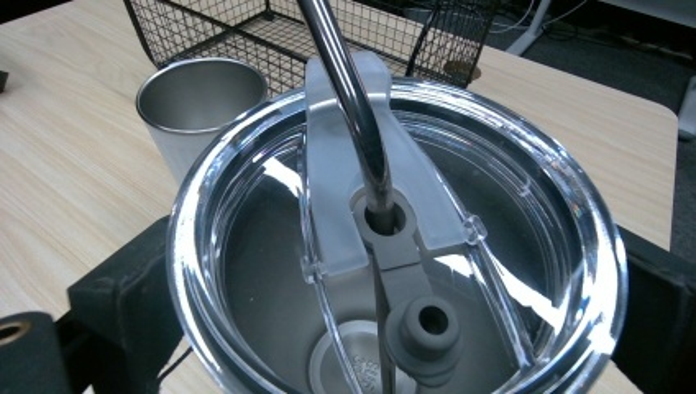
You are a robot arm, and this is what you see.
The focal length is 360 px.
In this image, which is closer: the point at (604, 337) or the mug at (197, 102)? the point at (604, 337)
What distance is the point at (40, 196) from the camera at? Answer in mm. ~304 mm
Is the point at (132, 110) less than 700 mm from the camera? (yes/no) yes
which one is more distant the point at (683, 248) or the point at (79, 169) the point at (683, 248)
how far away is the point at (376, 89) from the camera in this shot
Answer in mm. ~80 mm
the point at (581, 146) further than 200 mm from cam
(yes/no) yes
Let me check the distance from the mug at (197, 102) to the point at (376, 89). Answer in mm. ~234 mm
